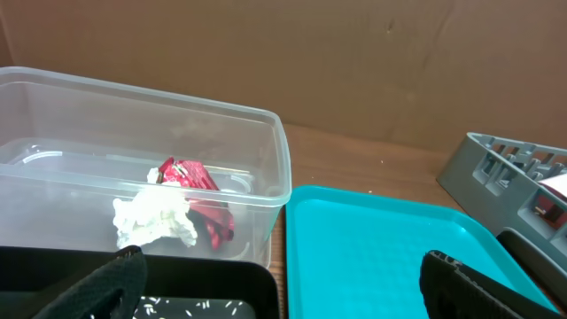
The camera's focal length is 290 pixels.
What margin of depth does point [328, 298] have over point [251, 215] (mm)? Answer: 46
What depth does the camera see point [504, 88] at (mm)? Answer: 610
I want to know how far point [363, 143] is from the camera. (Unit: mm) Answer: 620
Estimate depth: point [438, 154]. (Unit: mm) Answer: 665
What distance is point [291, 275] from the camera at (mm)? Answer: 276
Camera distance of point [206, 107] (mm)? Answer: 356
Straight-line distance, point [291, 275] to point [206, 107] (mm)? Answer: 219
